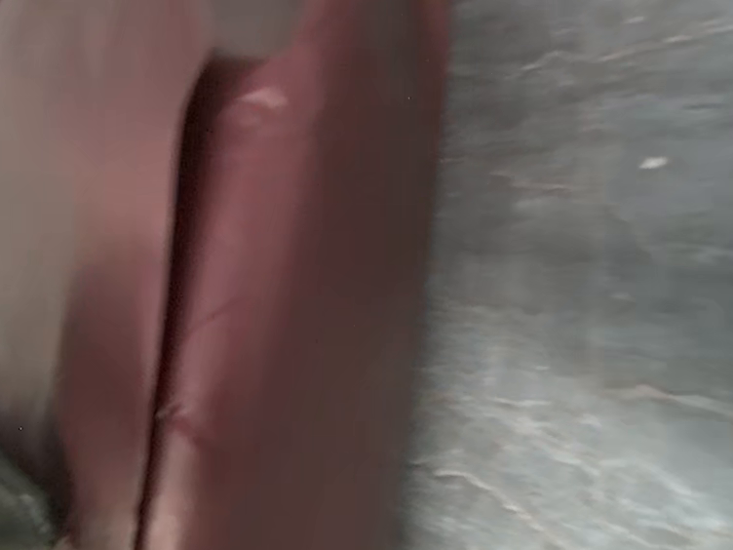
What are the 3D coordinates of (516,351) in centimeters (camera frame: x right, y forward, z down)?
(3.4, 17.5, 1.7)

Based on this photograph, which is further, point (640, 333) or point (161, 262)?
point (640, 333)

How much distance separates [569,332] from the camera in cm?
16.9

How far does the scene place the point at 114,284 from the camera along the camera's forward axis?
122 millimetres

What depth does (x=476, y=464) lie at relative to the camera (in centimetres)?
17.8

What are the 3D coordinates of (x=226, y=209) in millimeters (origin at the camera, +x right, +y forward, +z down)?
(-26, 117, -11)

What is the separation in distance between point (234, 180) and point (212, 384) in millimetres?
35

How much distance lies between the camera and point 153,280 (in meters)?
0.12

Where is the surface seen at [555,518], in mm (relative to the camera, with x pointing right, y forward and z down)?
(41, 168, 52)

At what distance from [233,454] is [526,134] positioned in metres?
0.11

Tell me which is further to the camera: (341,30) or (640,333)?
(640,333)

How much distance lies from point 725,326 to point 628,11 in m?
0.07

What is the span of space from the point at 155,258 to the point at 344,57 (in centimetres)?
5.0

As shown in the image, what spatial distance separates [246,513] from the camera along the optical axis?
127 mm

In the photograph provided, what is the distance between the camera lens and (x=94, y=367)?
0.13m

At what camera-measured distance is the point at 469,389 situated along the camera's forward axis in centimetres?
17.9

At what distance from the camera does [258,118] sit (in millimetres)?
116

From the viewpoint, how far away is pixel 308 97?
0.12 metres

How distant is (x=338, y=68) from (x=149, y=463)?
0.255ft

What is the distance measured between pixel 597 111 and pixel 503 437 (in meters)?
0.08
